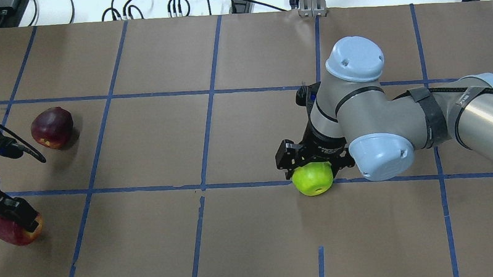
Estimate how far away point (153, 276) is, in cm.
82.4
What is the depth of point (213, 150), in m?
0.935
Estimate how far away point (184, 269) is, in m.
0.826
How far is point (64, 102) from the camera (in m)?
0.999
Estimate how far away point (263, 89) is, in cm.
98.8
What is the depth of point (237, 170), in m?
0.906
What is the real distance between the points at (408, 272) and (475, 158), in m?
0.284
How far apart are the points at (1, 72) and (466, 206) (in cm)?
112.9
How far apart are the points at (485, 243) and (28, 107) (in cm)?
104.6
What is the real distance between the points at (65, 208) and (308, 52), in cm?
63.8
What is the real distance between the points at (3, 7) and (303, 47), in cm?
89.7
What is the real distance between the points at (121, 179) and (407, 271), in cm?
61.5
